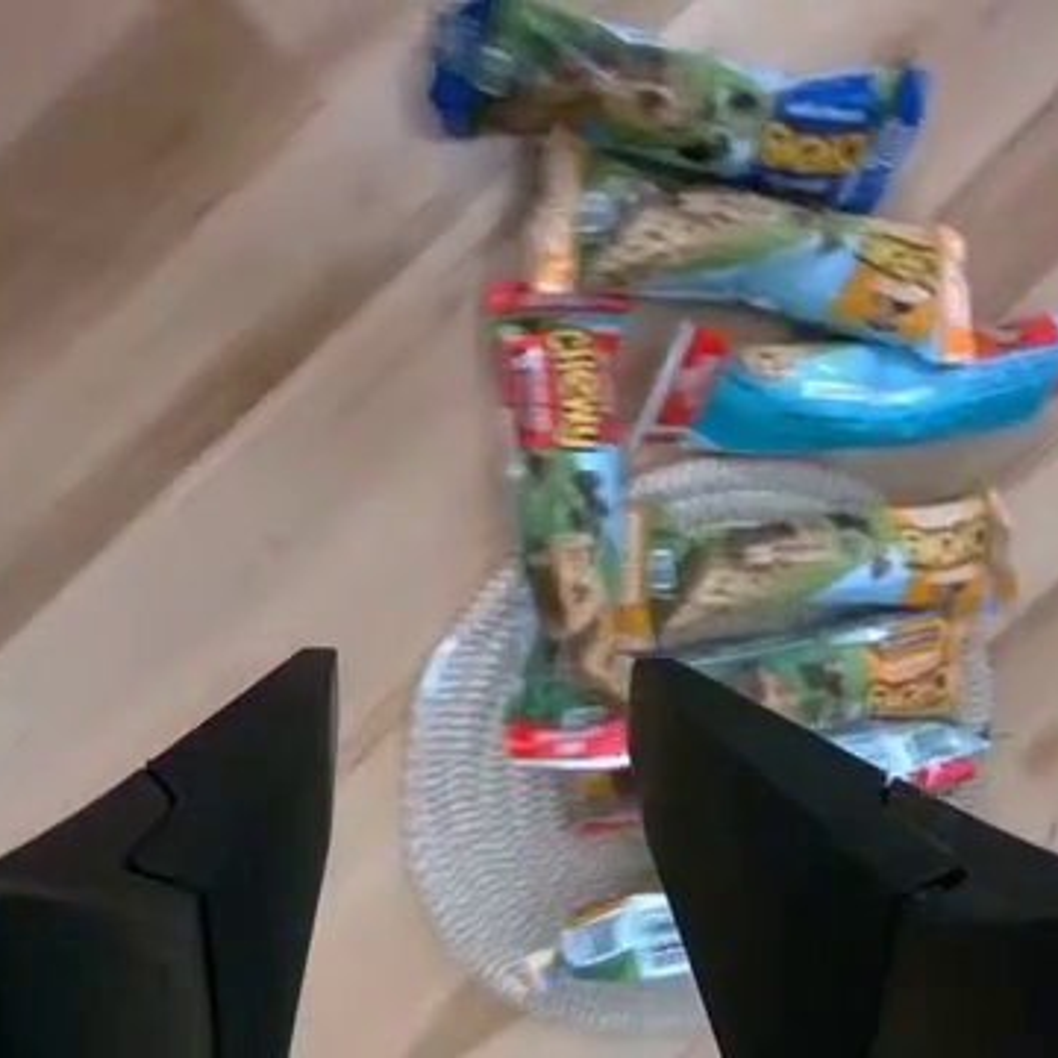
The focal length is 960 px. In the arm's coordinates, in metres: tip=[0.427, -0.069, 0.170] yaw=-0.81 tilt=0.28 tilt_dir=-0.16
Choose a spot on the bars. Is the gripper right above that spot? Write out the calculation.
Bars: pixel (730, 412)
Going straight down, the gripper lands at: (322, 502)
Gap right in the image ≈ 0.108 m
Gap up in the image ≈ 0.025 m
Image right, in the arm's axes = (cos(yaw), sin(yaw)) = (cos(-0.81), sin(-0.81)) = (0.689, -0.724)
Image up, in the arm's axes = (-sin(yaw), cos(yaw)) = (0.724, 0.689)
Move = gap right × image right + gap up × image up = 0.108 × (0.689, -0.724) + 0.025 × (0.724, 0.689) = (0.093, -0.061) m
New position = tip + move = (0.427, -0.069) + (0.093, -0.061) = (0.520, -0.130) m
Distance to move = √(0.093² + (-0.061)²) = 0.111 m
Lined up (within 0.02 m)? 0.111 ≥ 0.02, so no
